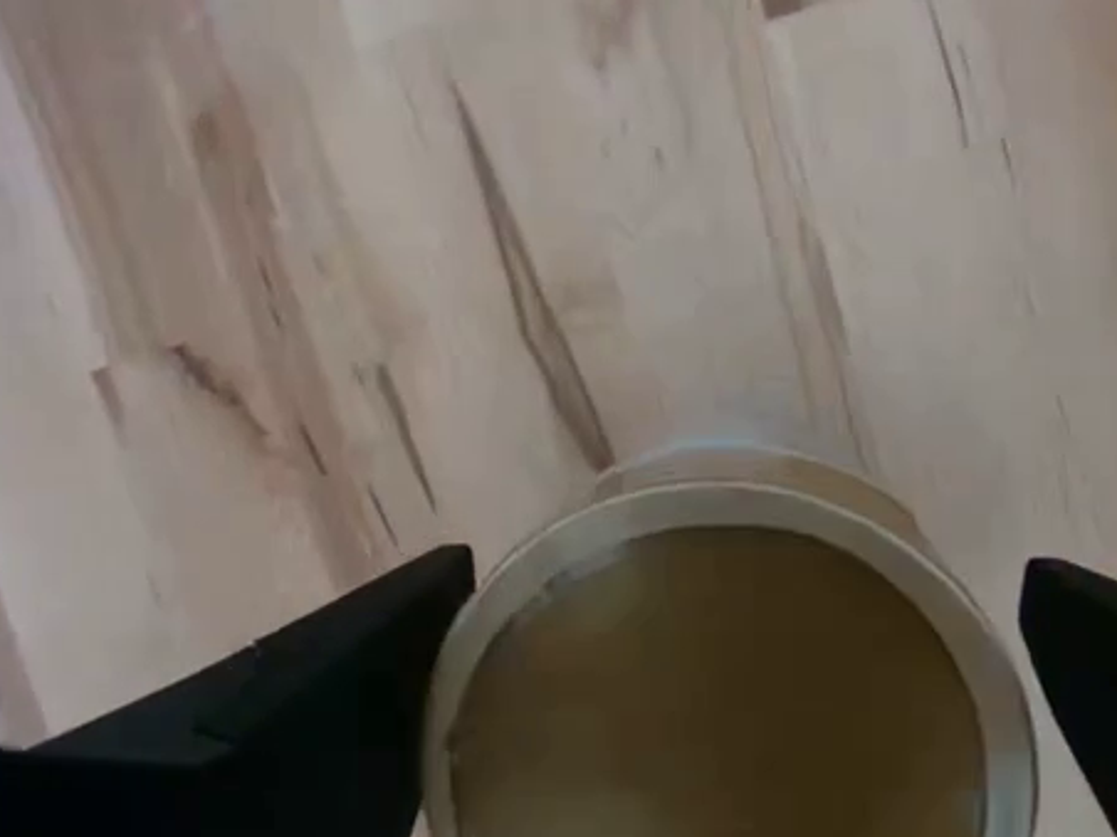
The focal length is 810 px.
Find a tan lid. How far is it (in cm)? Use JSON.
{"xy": [720, 704], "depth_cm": 7.5}
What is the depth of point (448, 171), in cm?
18.1
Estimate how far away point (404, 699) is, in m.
0.084
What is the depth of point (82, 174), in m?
0.189
